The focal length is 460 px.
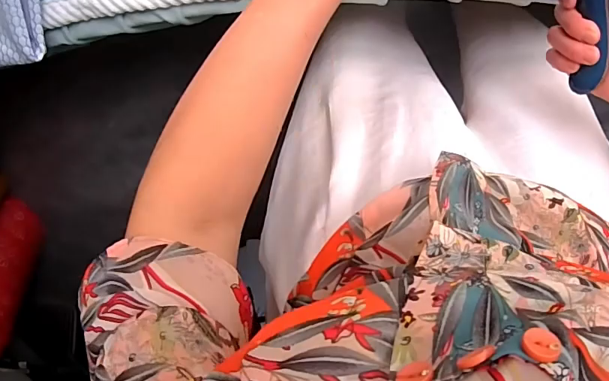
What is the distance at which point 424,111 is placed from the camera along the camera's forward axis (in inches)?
16.05

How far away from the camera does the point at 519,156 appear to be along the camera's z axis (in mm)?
341

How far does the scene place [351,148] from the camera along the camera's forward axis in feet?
1.292

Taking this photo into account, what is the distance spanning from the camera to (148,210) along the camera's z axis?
25.6 cm

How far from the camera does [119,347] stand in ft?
0.644

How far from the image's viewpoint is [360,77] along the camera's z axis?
47.2 cm

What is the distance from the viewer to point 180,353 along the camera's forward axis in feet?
0.630

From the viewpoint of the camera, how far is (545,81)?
45.2cm

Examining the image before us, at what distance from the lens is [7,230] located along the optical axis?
129.4cm
